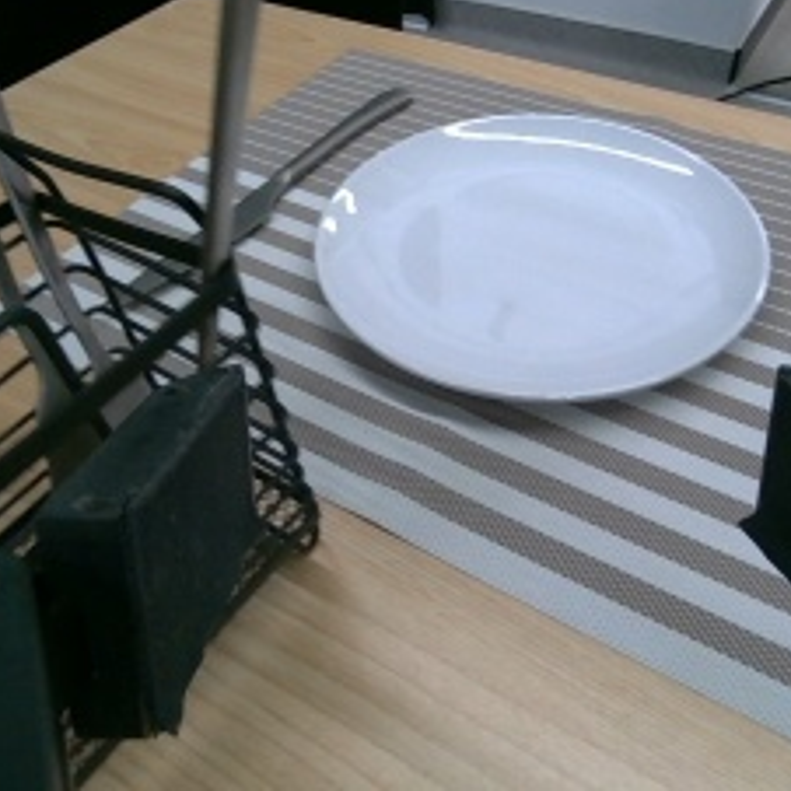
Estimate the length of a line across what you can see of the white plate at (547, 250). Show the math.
True span ≈ 19.8 cm
Edges: (316, 257), (768, 257)
Apparent span = 768 - 316 = 452 px
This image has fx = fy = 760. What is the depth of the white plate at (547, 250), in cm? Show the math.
Distance = focal length · true span / apparent span = 760 · 19.8 / 452 = 33.3 cm
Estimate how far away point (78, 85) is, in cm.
50.6
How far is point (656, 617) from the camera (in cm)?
23.9
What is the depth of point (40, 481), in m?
0.29
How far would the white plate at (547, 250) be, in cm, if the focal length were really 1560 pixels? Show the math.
Distance = focal length · true span / apparent span = 1560 · 19.8 / 452 = 68.3 cm
